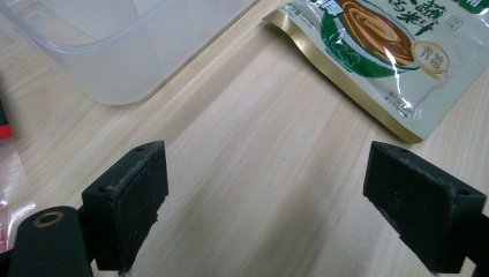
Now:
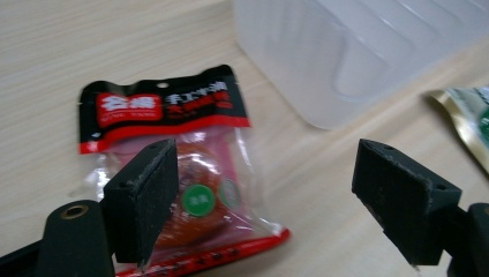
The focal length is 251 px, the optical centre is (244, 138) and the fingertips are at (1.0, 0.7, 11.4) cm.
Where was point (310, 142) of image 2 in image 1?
[117, 127]
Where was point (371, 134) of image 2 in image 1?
[201, 89]
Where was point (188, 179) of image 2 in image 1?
out of view
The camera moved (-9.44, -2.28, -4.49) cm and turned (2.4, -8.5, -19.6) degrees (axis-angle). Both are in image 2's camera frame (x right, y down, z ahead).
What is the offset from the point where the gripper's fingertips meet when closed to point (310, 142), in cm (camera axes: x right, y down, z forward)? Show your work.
In image 1: (117, 127)
Lens distortion: small
Without the rotation = (117, 127) rotated by (-2.4, 8.5, 19.6) degrees = (169, 104)
Parallax in x = 169 - 310 = -141 px
Pixels from centre = 169 - 244 = -75 px
Depth = (focal length * move right - pixels from centre * move ahead) / parallax = (251 * (-9.44) - (-75) * (-4.49)) / (-141) = (-2369.44 - 336.75) / (-141) = -2706.19 / (-141) = 19.2 cm
Right of the camera = (x - centre x) * depth / focal length = (310 - 244) * 19.2 / 251 = 5.0 cm
Down from the camera = (y - centre y) * depth / focal length = (142 - 138) * 19.2 / 251 = 0.3 cm
From the fingertips = (right, down, depth) - fingertips = (5.0, 0.3, 19.2) - (1.0, 0.7, 11.4) = (4.0, -0.4, 7.8) cm
Would closing now pinch that exact spot? no
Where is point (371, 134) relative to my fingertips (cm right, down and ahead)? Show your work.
In image 1: (201, 89)
Lens distortion: small
Without the rotation = (201, 89) rotated by (-2.4, 8.5, 19.6) degrees = (255, 95)
Parallax in x = 255 - 371 = -116 px
Pixels from centre = 255 - 244 = 11 px
Depth = (focal length * move right - pixels from centre * move ahead) / parallax = (251 * (-9.44) - 11 * (-4.49)) / (-116) = (-2369.44 - (-49.39)) / (-116) = -2320.05 / (-116) = 20.0 cm
Right of the camera = (x - centre x) * depth / focal length = (371 - 244) * 20.0 / 251 = 10.1 cm
Down from the camera = (y - centre y) * depth / focal length = (134 - 138) * 20.0 / 251 = -0.3 cm
From the fingertips = (right, down, depth) - fingertips = (10.1, -0.3, 20.0) - (1.0, 0.7, 11.4) = (9.1, -1.0, 8.6) cm
Would closing now pinch that exact spot? no
